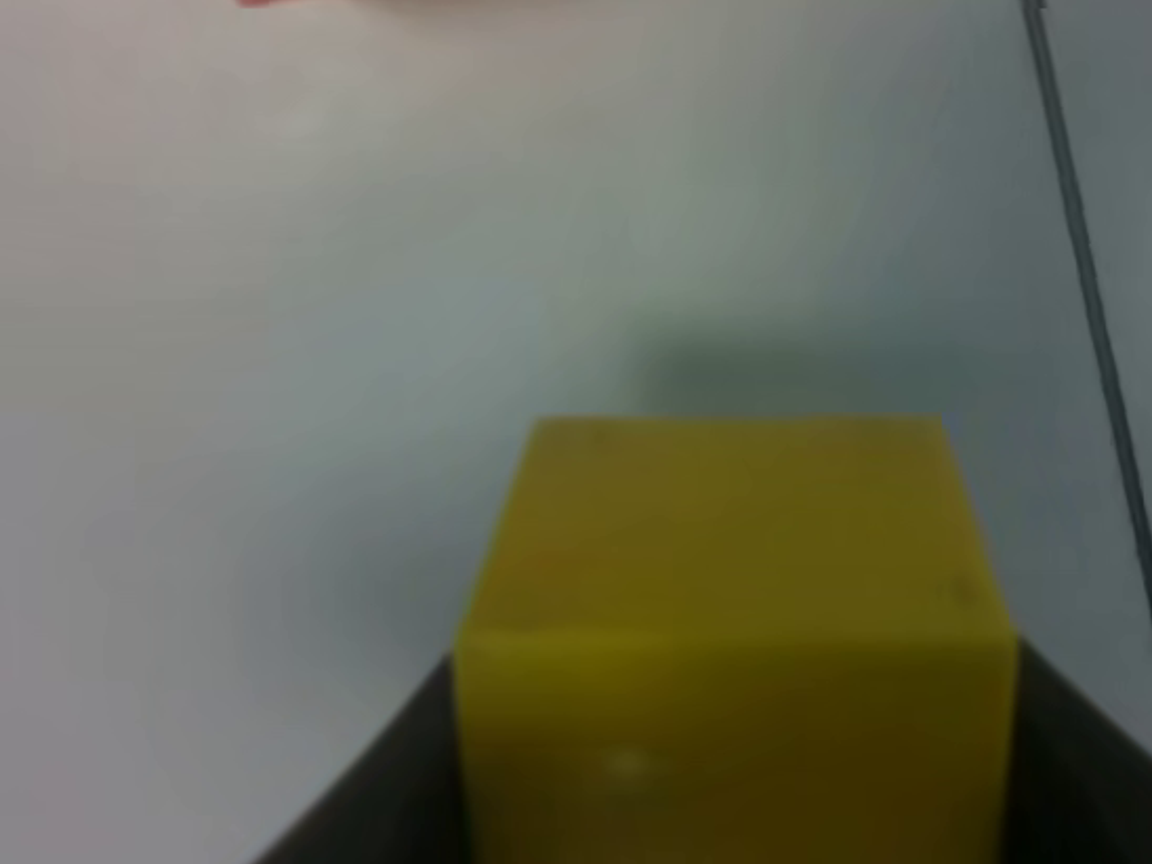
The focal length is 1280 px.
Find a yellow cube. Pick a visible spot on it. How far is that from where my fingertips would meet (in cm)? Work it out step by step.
Where the fingertips would meet: at (703, 699), depth: about 12.0 cm
Yellow cube: at (736, 663), depth: about 10.2 cm
Ahead = object depth - fingertip depth = 10.2 - 12.0 = -1.8 cm
Right of the fingertips: about 0.2 cm
Down from the fingertips: about -0.7 cm
Straight-line distance = sqrt(ahead^2 + right^2 + down^2) = sqrt((-1.8)^2 + 0.2^2 + (-0.7)^2) = 1.9 cm
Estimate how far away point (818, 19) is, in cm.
16.0
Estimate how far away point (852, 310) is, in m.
0.17
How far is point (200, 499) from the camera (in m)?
0.17
